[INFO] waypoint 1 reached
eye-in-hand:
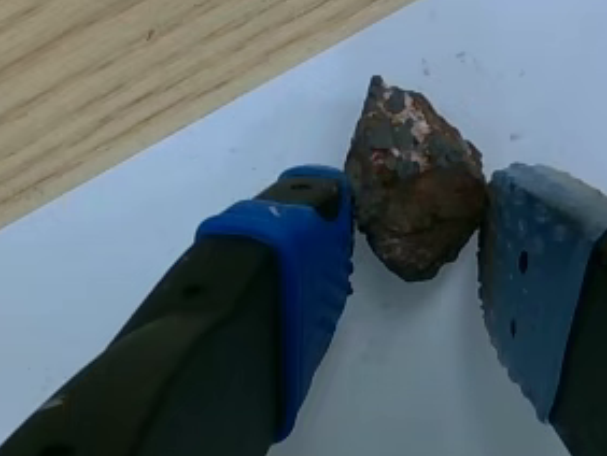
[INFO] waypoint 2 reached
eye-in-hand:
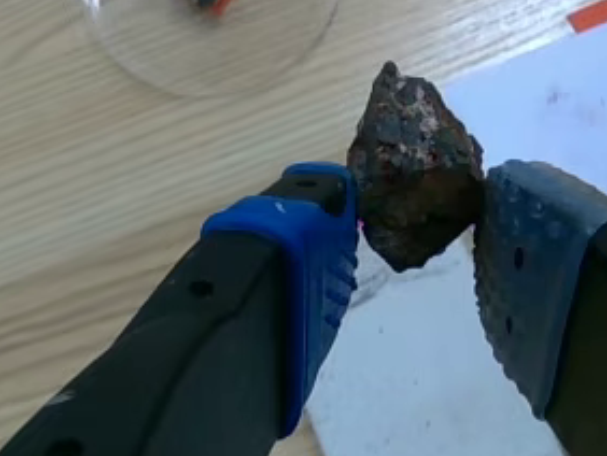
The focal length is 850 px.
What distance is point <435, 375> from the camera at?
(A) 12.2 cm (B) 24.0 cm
B

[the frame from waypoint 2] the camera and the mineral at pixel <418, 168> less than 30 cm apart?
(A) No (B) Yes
B

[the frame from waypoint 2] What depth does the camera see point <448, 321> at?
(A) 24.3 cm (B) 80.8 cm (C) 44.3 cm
A

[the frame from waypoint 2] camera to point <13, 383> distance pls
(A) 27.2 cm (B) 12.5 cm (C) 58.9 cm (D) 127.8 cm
A

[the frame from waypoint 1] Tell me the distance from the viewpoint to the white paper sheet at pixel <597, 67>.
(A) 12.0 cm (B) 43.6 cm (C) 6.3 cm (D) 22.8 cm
A

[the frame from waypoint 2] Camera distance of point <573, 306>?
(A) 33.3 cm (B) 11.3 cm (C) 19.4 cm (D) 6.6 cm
B

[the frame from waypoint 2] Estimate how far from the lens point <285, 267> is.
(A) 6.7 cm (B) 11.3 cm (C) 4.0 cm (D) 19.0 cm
B

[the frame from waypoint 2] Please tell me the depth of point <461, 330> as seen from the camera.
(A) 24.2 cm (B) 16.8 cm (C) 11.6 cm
A

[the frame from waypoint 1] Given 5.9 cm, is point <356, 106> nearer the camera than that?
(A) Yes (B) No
B

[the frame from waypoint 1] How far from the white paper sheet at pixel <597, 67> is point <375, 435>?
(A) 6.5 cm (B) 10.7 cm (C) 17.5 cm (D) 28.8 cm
A

